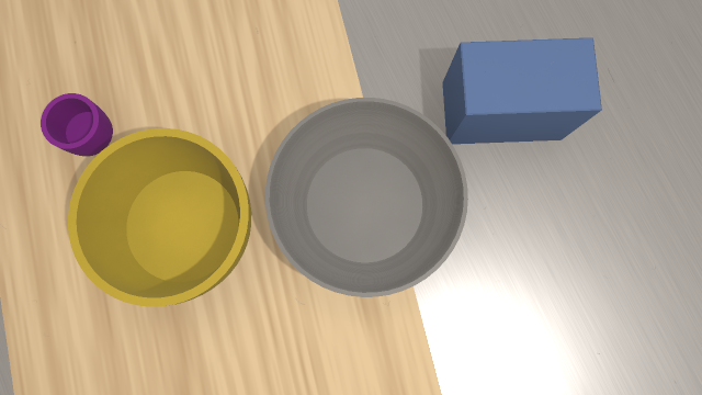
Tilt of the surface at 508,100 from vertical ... 90 deg
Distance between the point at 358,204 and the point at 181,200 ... 5 inches
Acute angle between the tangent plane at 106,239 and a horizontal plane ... 76 deg
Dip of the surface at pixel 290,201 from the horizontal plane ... 58 deg
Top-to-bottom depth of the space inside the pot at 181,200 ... 2 inches
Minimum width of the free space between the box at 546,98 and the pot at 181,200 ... 5 inches
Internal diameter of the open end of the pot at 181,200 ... 4 inches
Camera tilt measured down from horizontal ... 80 deg
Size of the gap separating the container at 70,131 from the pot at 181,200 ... 1 inch
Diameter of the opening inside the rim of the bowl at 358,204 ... 5 inches
